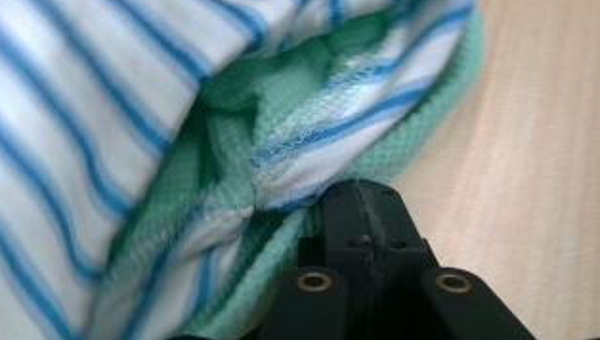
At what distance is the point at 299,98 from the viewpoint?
11.6cm

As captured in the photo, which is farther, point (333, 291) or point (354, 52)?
point (354, 52)

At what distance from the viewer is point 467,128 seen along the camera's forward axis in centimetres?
13.0

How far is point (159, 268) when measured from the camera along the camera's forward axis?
3.36 inches

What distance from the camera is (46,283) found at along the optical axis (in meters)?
0.08

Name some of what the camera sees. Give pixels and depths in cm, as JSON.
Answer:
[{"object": "cloth", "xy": [155, 149], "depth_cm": 8.9}]

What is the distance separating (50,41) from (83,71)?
10mm

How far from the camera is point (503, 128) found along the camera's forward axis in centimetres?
13.0

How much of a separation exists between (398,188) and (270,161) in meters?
0.04

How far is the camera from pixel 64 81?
0.305 ft

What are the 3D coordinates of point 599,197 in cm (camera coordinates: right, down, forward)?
(9.3, 0.9, 12.3)

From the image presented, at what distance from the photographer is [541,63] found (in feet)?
0.46

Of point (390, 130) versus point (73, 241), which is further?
point (390, 130)

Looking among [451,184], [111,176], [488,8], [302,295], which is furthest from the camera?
[488,8]

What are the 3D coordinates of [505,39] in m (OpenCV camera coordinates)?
(0.073, -0.046, 0.144)

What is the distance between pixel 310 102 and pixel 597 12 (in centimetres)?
12.2

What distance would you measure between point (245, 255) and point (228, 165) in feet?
0.07

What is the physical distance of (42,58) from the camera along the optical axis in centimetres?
9.4
